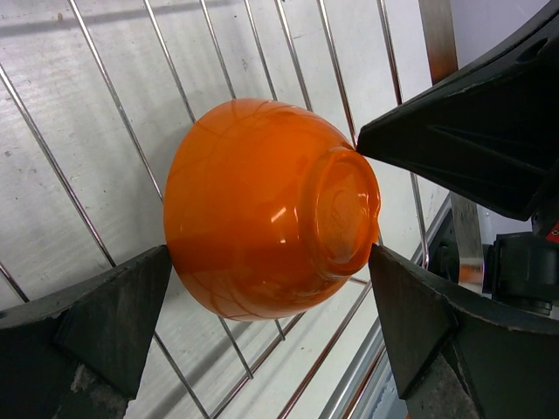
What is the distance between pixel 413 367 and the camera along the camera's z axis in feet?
0.333

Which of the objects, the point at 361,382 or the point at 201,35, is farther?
the point at 361,382

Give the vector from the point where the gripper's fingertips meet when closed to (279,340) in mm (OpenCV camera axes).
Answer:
(4, 64, 86)

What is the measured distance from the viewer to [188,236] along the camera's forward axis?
0.130 m

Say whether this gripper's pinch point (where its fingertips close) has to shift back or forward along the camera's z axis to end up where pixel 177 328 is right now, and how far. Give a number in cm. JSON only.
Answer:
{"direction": "forward", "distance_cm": 2.9}

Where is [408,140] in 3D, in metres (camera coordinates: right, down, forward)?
(0.056, -0.033, 0.155)

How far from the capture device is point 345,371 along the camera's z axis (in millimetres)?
308

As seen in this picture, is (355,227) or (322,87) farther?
(322,87)

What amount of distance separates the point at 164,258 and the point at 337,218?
74 mm

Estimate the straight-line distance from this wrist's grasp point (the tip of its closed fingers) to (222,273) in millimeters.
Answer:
25

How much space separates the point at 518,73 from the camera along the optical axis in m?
0.117

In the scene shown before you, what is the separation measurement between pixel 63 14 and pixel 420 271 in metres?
0.169

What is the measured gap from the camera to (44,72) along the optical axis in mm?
132

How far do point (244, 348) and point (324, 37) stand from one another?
0.241 meters

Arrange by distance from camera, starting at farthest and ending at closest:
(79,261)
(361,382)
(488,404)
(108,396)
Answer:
(361,382), (79,261), (108,396), (488,404)

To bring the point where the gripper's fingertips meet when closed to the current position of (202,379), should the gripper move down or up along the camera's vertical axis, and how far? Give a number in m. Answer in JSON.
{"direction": "down", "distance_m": 0.069}

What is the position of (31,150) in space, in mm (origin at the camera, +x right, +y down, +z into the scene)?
(-97, -24, 129)

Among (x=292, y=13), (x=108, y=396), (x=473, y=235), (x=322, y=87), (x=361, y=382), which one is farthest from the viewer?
(x=361, y=382)

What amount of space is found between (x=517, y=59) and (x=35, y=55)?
0.585 feet

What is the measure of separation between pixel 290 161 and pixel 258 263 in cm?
4.0

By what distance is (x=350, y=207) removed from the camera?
0.144 metres

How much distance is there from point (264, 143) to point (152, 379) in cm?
12.9

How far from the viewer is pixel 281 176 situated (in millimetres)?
125

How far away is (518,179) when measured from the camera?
0.138 m

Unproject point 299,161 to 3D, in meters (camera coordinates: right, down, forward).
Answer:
(0.005, -0.019, 0.128)

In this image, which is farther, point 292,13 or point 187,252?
point 292,13

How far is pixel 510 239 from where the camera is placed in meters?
0.391
